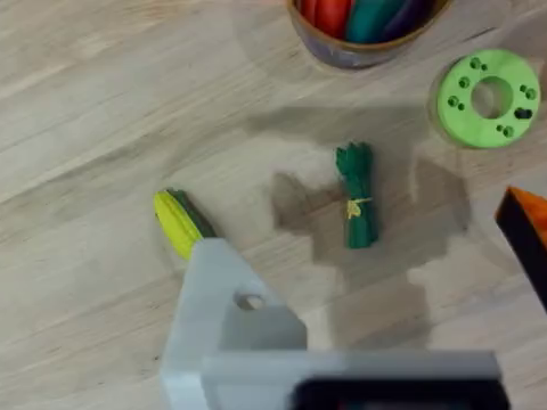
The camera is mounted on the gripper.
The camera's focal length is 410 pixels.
**Give me the range from the camera to pixel (46,66). Measure in inches. Reply in plain English.**
Pixel (46,66) is at a depth of 18.3 inches.

**How far is the yellow bucket at (357,46) from where the picture was taken? Measure in inches. Reply in plain English.**
The estimated depth of the yellow bucket at (357,46) from the camera is 13.1 inches.

**Give me the range from the camera to the yellow corn at (178,219). Measure in inches. Reply in plain English.**
From the lens, the yellow corn at (178,219) is about 15.4 inches away.

**What's the camera's distance to the disc at (488,97)? Measure in inches. Reply in plain English.**
In this image, the depth of the disc at (488,97) is roughly 15.9 inches.

**Where along the depth axis is pixel (6,259), counting from the camera? Measure in inches. Reply in plain English.**
The camera's distance to pixel (6,259) comes out to 17.8 inches.

